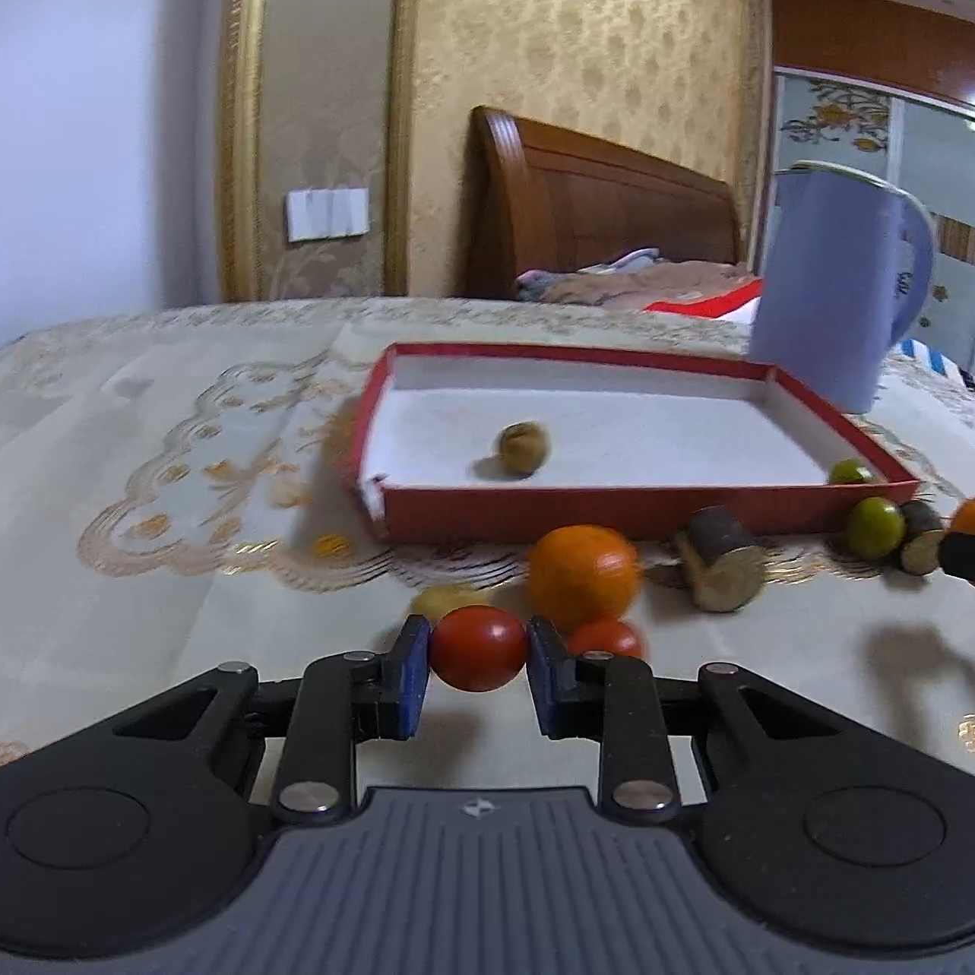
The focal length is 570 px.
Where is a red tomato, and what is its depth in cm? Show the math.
Location: (480, 647)
Edge pixels: (478, 605), (478, 691)
Apparent span = 691 - 605 = 86 px
True span ~ 2.2 cm
Distance = focal length * true span / apparent span = 570 * 2.2 / 86 = 14.6 cm
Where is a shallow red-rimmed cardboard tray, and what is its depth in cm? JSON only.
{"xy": [653, 438], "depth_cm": 36.3}
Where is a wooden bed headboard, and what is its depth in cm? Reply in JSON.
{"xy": [568, 201], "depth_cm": 135.6}
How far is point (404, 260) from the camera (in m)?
1.106
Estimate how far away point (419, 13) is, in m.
0.845
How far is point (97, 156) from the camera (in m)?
0.642
